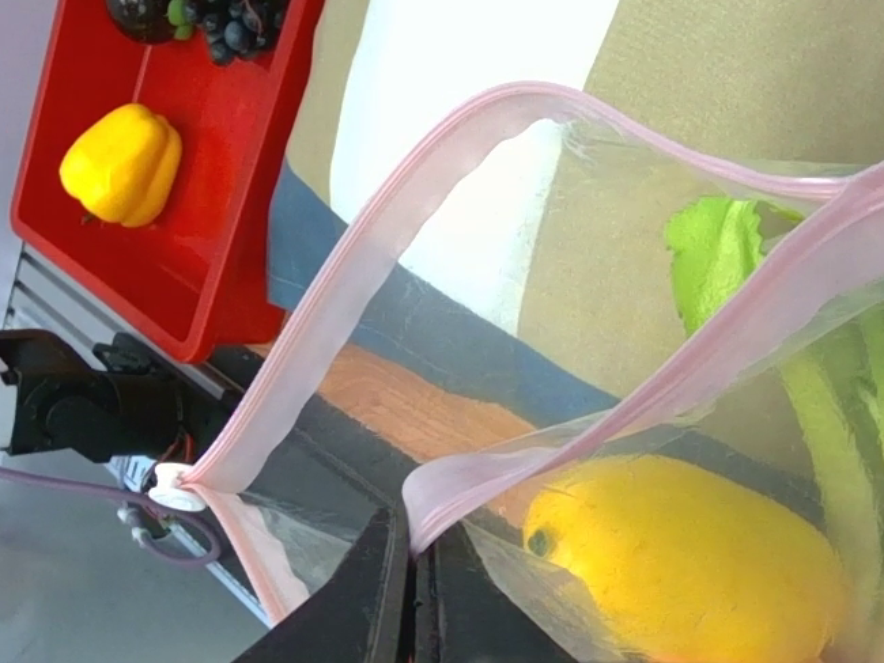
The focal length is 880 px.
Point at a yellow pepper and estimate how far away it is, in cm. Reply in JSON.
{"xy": [123, 159], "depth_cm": 66.3}
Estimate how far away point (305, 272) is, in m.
0.512
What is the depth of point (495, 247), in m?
0.332
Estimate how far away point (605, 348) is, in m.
0.314
